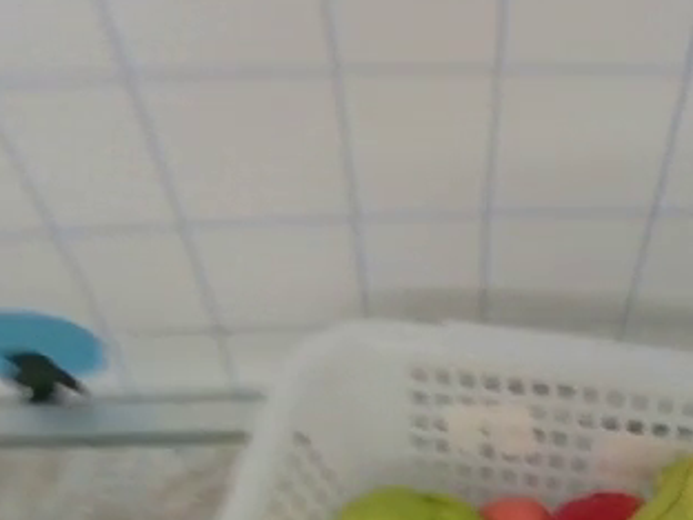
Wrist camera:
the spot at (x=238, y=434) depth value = 19 in.
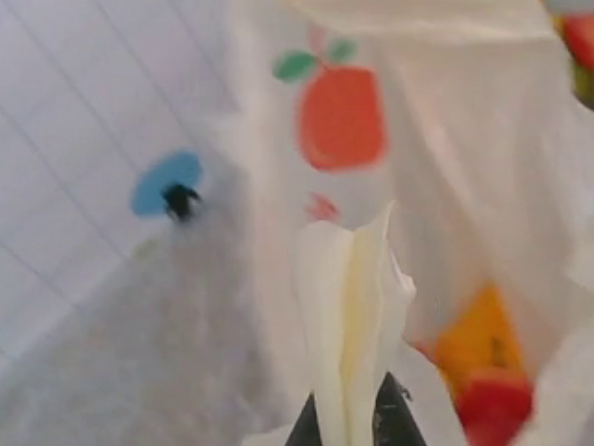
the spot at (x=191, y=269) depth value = 29 in.
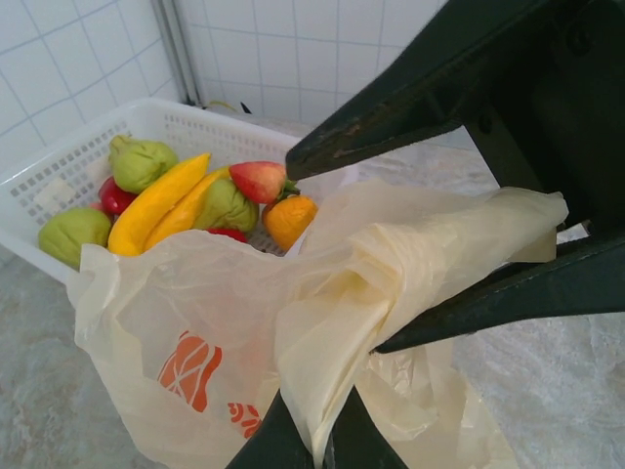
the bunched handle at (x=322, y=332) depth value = 3 in.
